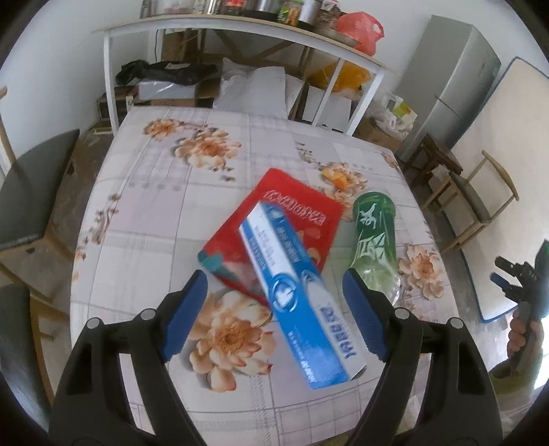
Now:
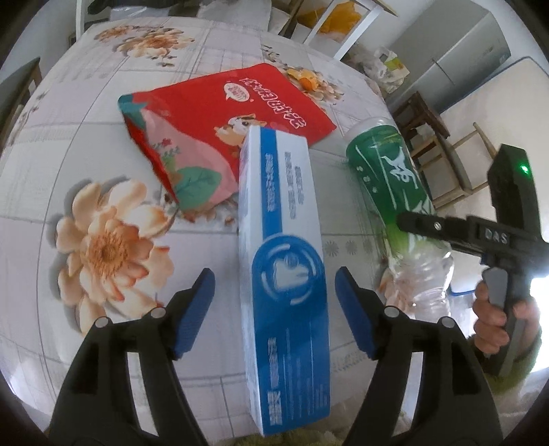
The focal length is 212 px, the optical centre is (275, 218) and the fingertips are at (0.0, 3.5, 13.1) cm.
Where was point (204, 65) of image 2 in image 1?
[259, 178]
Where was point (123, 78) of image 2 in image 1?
[196, 193]
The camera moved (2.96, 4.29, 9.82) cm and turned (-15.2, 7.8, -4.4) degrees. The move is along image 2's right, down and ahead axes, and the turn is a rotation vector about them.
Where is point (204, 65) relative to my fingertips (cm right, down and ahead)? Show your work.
Match in image 1: (259, 178)
Lens distortion: too large to triangulate
Depth by eye ≈ 20.8 cm
Right of the camera ≈ -9.3 cm
Down from the camera ≈ -19.8 cm
Offset = (right, down, depth) − fingertips = (-9.3, -19.8, 20.8) − (0.0, 3.5, 13.1) = (-9.3, -23.3, 7.7) cm
Would closing now pinch that exact spot? no
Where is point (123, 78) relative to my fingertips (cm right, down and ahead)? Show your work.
Match in image 1: (196, 193)
Lens distortion: too large to triangulate
Depth by eye ≈ 15.3 cm
Right of the camera ≈ -17.5 cm
Down from the camera ≈ -16.2 cm
Offset = (right, down, depth) − fingertips = (-17.5, -16.2, 15.3) − (0.0, 3.5, 13.1) = (-17.5, -19.7, 2.2) cm
Would closing now pinch that exact spot? no
